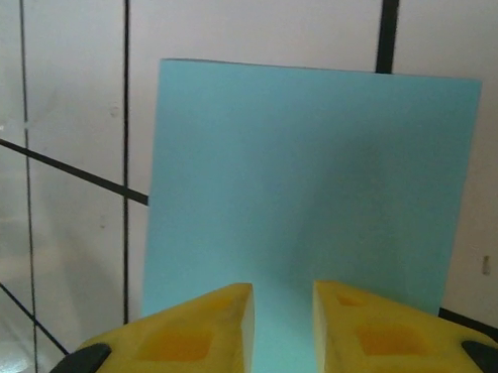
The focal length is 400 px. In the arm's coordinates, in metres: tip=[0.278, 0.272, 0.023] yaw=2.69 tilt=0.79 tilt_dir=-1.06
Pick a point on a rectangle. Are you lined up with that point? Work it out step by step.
Rectangle: at (314, 171)
Going straight down, the gripper lands at: (302, 292)
Gap right in the picture ~ 0.005 m
Gap up in the picture ~ 0.030 m
Picture right, in the arm's axes = (cos(yaw), sin(yaw)) = (cos(2.69), sin(2.69)) = (-0.900, 0.436)
Picture up, in the arm's axes = (-sin(yaw), cos(yaw)) = (-0.436, -0.900)
Move = gap right * picture right + gap up * picture up = 0.005 * (-0.900, 0.436) + 0.030 * (-0.436, -0.900) = (-0.018, -0.025) m
New position = tip + move = (0.278, 0.272) + (-0.018, -0.025) = (0.260, 0.247) m
Length of the move = sqrt((-0.018)**2 + (-0.025)**2) = 0.031 m
Lined up (within 0.02 m)? 0.031 >= 0.02, so no
